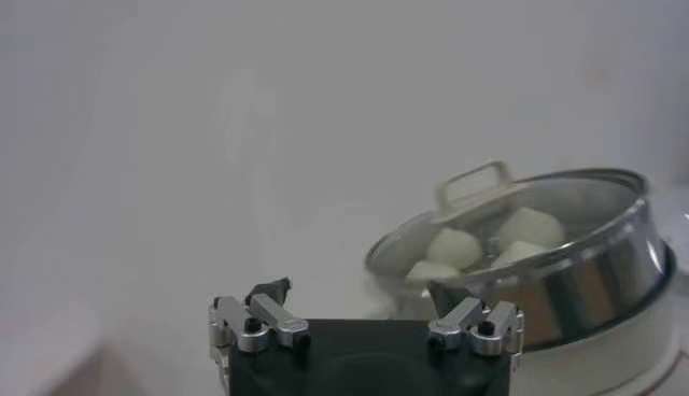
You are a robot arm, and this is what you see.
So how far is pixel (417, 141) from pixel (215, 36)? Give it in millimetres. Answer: I'd say 418 mm.
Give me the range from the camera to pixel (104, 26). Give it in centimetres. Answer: It's roughly 60.1 cm from the lens.
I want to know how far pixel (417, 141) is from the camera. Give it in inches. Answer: Its depth is about 27.4 in.
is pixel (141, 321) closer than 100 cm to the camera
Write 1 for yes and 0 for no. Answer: 1
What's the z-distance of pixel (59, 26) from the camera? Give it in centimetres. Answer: Close to 59.0 cm.
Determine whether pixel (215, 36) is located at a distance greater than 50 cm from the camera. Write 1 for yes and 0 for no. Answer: 1
